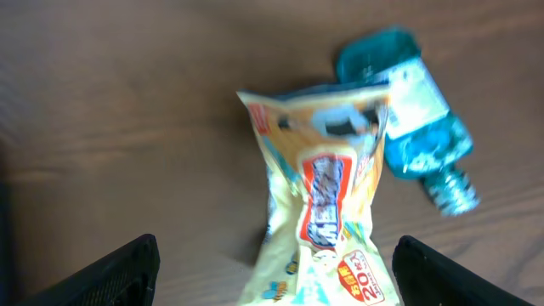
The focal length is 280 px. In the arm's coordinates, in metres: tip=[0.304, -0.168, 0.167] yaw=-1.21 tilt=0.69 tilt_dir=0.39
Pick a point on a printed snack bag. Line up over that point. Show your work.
Printed snack bag: at (320, 124)
Spot straight below the gripper: (277, 230)
Gap right in the image ≈ 0.035 m
Gap up in the image ≈ 0.084 m
Image right, in the arm's axes = (cos(yaw), sin(yaw)) = (cos(-1.21), sin(-1.21)) = (0.353, -0.936)
Image up, in the arm's axes = (-sin(yaw), cos(yaw)) = (0.936, 0.353)
Move = gap right × image right + gap up × image up = 0.035 × (0.353, -0.936) + 0.084 × (0.936, 0.353) = (0.091, -0.003) m
Target = tip + move = (0.304, -0.168) + (0.091, -0.003) = (0.395, -0.171) m
Distance to move = √(0.091² + (-0.003)²) = 0.091 m
Lined up before the move (within 0.02 m)? 0.091 ≥ 0.02, so no
